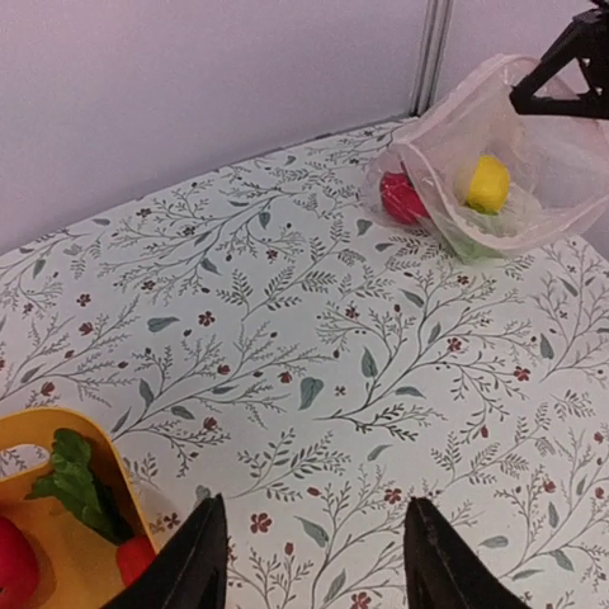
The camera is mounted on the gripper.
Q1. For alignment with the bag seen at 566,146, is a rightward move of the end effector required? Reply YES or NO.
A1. YES

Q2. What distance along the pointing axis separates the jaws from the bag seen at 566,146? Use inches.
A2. Roughly 8.7 in ahead of the tips.

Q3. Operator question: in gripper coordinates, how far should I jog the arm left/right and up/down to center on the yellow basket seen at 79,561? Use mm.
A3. It's 181 mm left and 204 mm down.

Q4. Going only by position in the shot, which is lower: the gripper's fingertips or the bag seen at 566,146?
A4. The gripper's fingertips are lower in the shot.

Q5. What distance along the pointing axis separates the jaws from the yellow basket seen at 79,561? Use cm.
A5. 8.1 cm or so.

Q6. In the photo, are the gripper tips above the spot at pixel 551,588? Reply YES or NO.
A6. YES.

